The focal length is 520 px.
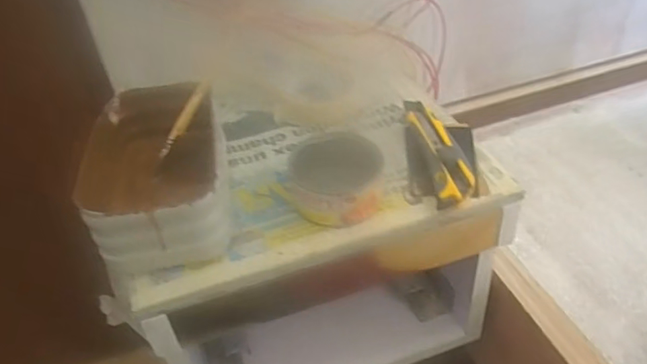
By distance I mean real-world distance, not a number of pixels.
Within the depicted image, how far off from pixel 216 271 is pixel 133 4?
0.368m

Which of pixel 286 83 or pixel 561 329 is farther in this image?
pixel 286 83

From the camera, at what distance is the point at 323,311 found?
677 mm

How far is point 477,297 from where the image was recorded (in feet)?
1.970

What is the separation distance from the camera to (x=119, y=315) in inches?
17.94

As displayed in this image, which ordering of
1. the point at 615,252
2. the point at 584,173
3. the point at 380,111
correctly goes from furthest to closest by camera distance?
1. the point at 584,173
2. the point at 615,252
3. the point at 380,111

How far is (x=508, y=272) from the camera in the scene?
1.987 feet

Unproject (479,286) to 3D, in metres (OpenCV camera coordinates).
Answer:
(0.175, 0.117, 0.589)

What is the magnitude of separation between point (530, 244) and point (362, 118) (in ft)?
0.968

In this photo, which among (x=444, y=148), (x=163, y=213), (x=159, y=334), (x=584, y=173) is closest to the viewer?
(x=163, y=213)

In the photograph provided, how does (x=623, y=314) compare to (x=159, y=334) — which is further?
(x=623, y=314)

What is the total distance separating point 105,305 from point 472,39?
646mm

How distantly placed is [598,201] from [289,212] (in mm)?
488

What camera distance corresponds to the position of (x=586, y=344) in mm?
529

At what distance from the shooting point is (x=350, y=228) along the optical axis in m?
0.457

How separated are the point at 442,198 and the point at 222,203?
0.187 metres

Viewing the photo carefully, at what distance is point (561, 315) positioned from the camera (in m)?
0.558

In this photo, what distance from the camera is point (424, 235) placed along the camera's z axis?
472 millimetres

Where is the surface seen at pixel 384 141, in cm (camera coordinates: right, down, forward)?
(6.4, -4.3, 55.1)

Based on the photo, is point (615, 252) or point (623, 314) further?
point (615, 252)

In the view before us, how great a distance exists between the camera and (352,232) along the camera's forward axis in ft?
1.487

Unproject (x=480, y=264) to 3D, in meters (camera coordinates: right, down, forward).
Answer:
(0.171, 0.089, 0.570)

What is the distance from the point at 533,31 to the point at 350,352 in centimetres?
56.3
